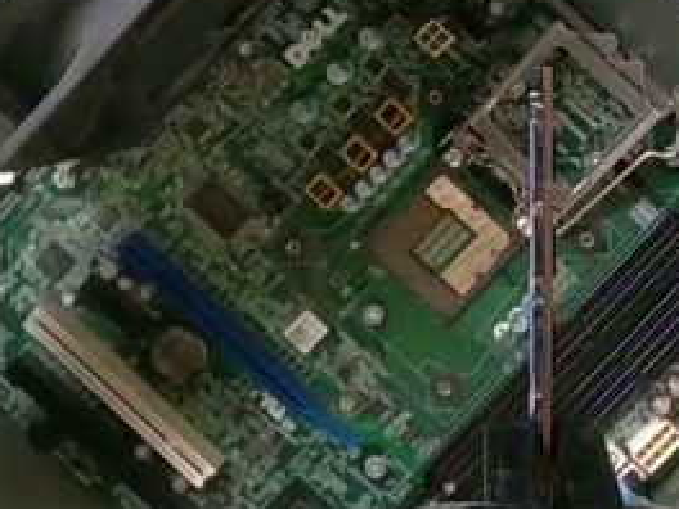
The depth at the point at (199, 453) is 37.9 cm.
Looking through the camera, the point at (106, 448) is about 39.5 cm away.
The point at (641, 119) sits 32.9 cm from the camera.
In the depth comparison of the point at (669, 80) and the point at (322, 201), the closer one is the point at (669, 80).
The range from the camera to the point at (294, 176) is 37.3 cm.
